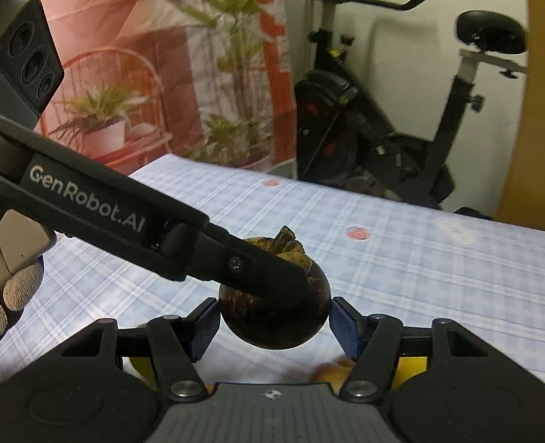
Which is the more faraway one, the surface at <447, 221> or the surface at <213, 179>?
surface at <213, 179>
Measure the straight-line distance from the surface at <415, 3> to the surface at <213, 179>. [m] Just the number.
0.981
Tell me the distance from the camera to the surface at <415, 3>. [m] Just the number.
0.766
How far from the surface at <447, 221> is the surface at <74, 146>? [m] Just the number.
0.927
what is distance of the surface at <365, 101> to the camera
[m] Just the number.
0.958
